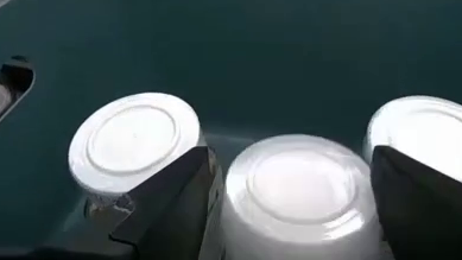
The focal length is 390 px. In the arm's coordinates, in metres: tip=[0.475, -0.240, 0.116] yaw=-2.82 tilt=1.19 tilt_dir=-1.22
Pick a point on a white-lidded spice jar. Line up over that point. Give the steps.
White-lidded spice jar: pixel (299, 188)
Where the gripper would land: (300, 176)
Error right in the image ≈ 0.000 m
Error up in the image ≈ -0.004 m
Image right, in the arm's axes = (cos(yaw), sin(yaw)) = (cos(-2.82), sin(-2.82)) = (-0.949, -0.316)
Image up, in the arm's axes = (-sin(yaw), cos(yaw)) = (0.316, -0.949)
Move = error right × image right + error up × image up = 0.000 × (-0.949, -0.316) + (-0.004) × (0.316, -0.949) = (-0.001, 0.004) m
Goal = tip + move = (0.475, -0.240) + (-0.001, 0.004) = (0.474, -0.236) m
Distance to move = √((-0.001)² + 0.004²) = 0.004 m
Lined up before the move (within 0.02 m)? 0.004 < 0.02, so yes
